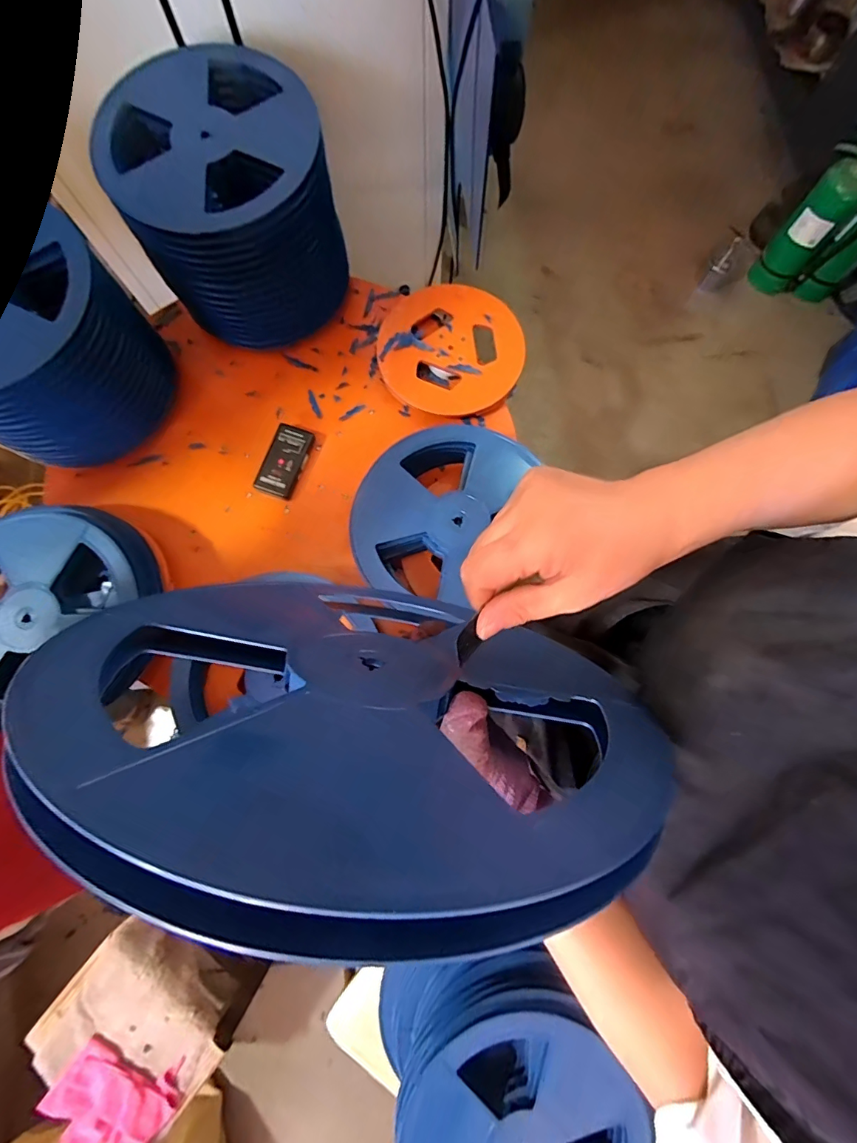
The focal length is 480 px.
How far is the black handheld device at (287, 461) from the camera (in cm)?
87.2
